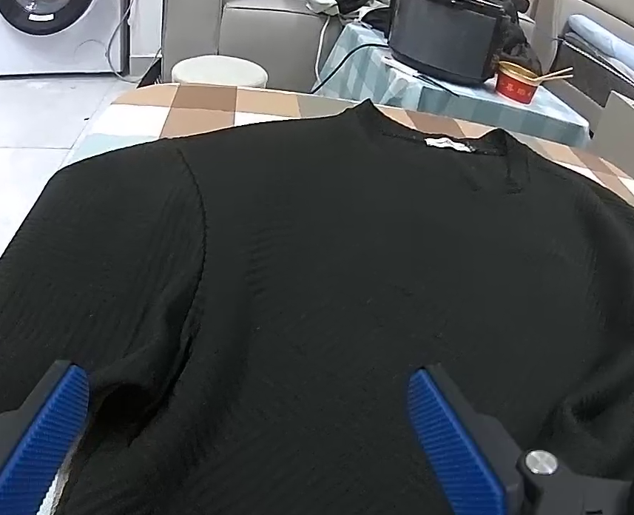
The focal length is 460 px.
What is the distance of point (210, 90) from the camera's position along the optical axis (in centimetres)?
49.4

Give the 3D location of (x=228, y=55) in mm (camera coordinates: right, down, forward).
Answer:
(-305, -745, 1555)

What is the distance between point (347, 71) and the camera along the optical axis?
51.83 inches

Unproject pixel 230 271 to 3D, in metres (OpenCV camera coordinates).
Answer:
(-0.048, 0.008, 0.253)

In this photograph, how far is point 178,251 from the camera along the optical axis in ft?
0.841

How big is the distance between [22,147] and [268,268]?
1.452m

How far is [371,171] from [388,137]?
7.7 centimetres

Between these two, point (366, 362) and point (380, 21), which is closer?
point (366, 362)

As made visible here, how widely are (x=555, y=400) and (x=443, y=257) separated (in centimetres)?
12.2

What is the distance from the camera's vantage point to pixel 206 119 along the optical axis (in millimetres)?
435

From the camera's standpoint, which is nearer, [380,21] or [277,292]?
[277,292]

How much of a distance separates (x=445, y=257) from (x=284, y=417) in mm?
163

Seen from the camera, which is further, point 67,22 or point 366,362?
point 67,22

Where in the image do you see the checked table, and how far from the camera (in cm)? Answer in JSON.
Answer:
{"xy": [186, 112], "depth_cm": 44.1}

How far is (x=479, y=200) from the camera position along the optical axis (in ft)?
1.217

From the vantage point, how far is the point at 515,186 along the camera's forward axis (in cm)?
40.9

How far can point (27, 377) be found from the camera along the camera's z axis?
176 mm

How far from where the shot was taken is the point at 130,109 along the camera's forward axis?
0.437 m
